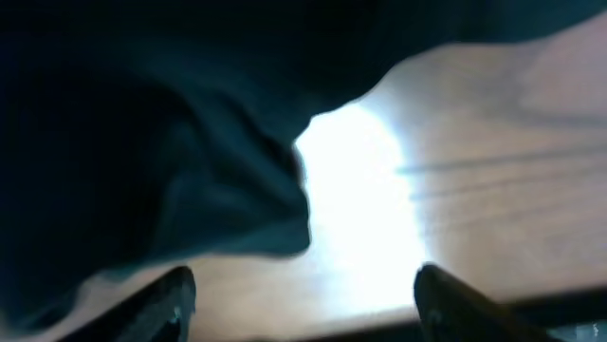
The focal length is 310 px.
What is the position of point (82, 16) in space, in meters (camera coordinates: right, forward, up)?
(-0.072, 0.098, 0.050)

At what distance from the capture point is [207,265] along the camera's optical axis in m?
0.171

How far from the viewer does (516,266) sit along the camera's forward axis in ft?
0.599

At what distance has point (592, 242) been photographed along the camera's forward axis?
0.566 feet

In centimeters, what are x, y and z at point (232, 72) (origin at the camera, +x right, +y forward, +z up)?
(-2.6, 10.9, 3.5)

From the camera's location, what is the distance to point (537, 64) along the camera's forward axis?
0.112 metres

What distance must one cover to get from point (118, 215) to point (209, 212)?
0.040m

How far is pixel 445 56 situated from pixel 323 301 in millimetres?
156

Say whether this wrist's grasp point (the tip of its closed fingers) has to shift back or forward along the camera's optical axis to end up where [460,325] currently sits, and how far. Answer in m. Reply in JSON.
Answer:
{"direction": "back", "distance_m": 0.024}

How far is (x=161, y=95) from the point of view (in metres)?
0.112

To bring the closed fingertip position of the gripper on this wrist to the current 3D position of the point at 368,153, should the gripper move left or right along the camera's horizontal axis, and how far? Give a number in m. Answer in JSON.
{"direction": "right", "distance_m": 0.028}

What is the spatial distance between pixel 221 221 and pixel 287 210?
32 millimetres

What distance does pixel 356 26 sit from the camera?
102mm

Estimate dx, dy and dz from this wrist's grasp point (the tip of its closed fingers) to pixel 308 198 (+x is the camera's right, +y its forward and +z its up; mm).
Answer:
(2, 50, 21)

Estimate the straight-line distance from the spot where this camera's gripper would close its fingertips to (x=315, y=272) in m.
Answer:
0.087

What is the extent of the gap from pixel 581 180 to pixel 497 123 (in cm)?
6.1

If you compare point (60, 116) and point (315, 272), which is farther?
point (315, 272)

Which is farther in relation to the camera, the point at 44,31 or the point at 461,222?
the point at 461,222

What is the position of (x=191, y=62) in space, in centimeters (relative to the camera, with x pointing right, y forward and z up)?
(-4.0, 10.6, 3.8)

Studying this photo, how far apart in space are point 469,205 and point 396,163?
1.92 inches

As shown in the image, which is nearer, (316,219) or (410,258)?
(316,219)

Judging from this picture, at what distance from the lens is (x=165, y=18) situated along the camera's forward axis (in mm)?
99

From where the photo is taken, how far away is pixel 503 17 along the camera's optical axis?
0.102 m

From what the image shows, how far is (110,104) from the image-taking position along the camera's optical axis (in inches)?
4.48

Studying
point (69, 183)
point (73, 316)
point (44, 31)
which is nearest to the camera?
point (44, 31)

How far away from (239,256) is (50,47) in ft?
0.390

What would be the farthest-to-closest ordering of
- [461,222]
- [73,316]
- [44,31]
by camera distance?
[73,316] → [461,222] → [44,31]
